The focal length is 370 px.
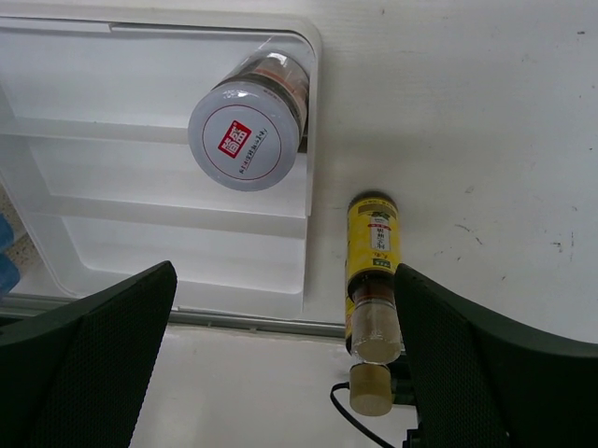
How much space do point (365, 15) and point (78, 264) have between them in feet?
1.269

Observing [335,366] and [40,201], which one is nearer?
[40,201]

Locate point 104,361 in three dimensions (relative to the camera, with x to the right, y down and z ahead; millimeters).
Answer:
(-52, 35, 96)

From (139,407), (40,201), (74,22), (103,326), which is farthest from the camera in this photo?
(40,201)

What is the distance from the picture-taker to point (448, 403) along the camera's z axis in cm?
9.4

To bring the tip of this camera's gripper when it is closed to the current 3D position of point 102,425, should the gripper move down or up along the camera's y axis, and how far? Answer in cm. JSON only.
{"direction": "down", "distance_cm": 3.5}

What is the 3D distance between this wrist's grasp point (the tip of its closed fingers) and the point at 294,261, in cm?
22.7

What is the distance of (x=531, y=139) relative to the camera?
276mm

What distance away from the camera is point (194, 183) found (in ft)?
1.097

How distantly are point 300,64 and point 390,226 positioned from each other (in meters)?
0.137

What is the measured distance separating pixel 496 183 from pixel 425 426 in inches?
9.70

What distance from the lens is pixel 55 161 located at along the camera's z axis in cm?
33.9

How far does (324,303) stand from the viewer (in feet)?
1.347

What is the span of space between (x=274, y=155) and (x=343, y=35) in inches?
4.51

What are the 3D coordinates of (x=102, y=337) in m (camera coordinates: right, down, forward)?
(-0.052, 0.028, 0.096)

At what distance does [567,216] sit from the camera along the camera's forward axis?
1.011 feet

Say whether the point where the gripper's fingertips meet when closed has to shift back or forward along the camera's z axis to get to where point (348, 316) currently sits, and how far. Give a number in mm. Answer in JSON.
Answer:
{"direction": "forward", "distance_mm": 124}

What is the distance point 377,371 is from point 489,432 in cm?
18.2

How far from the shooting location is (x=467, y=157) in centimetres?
29.1

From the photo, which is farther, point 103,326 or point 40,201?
point 40,201

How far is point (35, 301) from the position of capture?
1.596 ft

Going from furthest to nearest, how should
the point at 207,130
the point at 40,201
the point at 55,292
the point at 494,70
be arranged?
1. the point at 55,292
2. the point at 40,201
3. the point at 494,70
4. the point at 207,130

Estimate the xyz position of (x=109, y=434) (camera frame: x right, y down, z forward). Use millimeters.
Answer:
(-52, 56, 99)

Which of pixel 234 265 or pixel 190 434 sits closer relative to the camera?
pixel 234 265

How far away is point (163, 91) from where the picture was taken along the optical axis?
11.31 inches

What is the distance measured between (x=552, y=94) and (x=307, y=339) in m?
0.344

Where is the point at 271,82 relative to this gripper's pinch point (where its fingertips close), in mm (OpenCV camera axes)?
(-9, -99, 55)
